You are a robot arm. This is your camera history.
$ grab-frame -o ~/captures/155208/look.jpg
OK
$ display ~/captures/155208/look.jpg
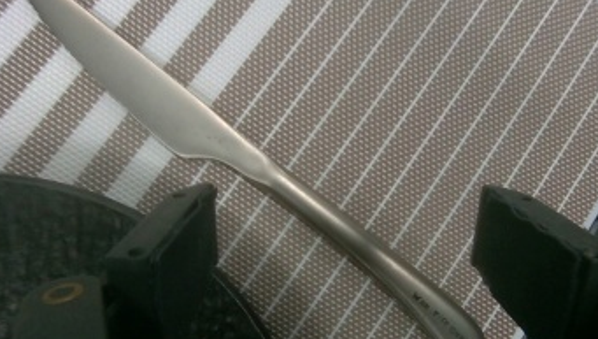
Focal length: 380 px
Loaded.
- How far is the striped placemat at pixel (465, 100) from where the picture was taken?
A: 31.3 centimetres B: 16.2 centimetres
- B
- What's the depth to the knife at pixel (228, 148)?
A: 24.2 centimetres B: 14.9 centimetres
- B
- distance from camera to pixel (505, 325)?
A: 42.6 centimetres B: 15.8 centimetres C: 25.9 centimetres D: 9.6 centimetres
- B
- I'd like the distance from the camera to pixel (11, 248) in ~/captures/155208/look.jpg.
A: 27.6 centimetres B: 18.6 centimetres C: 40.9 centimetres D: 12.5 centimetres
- D
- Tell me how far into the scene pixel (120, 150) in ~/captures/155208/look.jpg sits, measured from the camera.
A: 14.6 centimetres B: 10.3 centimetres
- A
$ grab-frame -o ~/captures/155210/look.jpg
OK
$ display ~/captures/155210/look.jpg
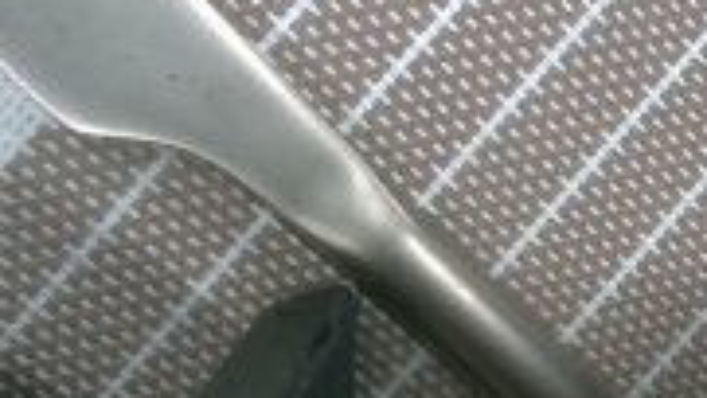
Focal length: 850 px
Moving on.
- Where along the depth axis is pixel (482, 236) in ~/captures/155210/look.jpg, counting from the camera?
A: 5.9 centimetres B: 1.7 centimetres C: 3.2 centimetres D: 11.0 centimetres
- D
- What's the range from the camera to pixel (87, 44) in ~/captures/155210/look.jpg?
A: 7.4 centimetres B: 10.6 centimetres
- B
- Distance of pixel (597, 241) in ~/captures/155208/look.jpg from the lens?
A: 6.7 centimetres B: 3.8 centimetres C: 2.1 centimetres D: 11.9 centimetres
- A
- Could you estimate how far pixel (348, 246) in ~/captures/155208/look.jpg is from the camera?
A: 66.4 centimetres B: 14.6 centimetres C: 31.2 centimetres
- B
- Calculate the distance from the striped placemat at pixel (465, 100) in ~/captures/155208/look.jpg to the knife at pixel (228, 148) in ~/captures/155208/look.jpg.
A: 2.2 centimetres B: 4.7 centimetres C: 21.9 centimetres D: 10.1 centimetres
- D
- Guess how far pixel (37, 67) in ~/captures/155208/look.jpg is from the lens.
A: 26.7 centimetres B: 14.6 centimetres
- B
